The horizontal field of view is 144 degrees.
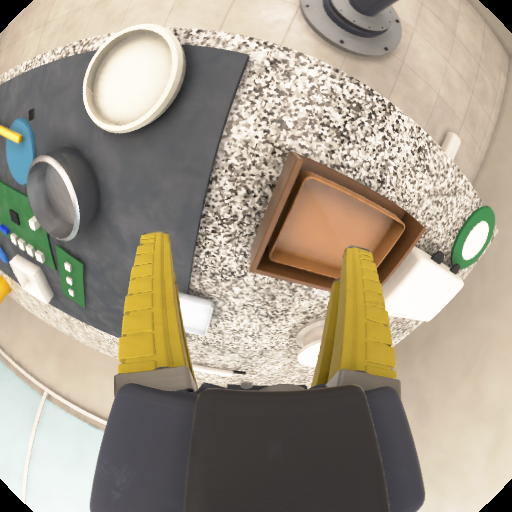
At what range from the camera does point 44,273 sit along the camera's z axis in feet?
1.215

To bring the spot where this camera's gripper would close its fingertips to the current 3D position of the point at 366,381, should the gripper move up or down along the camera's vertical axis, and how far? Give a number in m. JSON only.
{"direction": "down", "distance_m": 0.035}

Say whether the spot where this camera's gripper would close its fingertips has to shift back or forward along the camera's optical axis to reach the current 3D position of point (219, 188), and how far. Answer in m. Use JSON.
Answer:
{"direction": "forward", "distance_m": 0.117}

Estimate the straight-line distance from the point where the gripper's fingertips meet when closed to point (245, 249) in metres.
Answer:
0.180

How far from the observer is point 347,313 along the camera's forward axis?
0.081 m

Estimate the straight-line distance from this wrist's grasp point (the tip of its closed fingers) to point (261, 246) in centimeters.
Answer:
10.5

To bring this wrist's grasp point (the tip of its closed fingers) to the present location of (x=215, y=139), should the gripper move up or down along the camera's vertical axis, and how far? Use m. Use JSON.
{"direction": "up", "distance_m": 0.142}

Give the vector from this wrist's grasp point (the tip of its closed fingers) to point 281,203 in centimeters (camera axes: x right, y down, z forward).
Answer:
(2.7, -6.2, 6.8)

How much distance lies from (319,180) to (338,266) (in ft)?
0.556

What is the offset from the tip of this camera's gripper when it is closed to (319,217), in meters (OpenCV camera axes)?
(0.089, -0.060, 0.130)

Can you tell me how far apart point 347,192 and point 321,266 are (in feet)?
0.436

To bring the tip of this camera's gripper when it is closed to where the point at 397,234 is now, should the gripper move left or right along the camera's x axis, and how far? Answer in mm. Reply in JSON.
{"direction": "right", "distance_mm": 215}

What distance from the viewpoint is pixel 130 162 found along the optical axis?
0.222 meters

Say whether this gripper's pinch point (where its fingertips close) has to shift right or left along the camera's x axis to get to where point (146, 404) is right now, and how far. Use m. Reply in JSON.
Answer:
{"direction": "left", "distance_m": 0.029}

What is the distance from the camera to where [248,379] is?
27.76 inches

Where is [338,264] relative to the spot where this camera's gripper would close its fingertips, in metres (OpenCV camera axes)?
(0.139, 0.009, 0.182)

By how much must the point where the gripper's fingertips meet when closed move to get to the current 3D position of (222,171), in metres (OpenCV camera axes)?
(-0.045, -0.115, 0.102)

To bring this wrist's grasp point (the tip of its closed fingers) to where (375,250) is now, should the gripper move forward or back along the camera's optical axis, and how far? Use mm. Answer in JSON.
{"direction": "forward", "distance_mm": 156}

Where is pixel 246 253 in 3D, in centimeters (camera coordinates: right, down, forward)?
(-1.5, -0.4, 33.0)

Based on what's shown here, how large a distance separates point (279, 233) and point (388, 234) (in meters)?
0.183
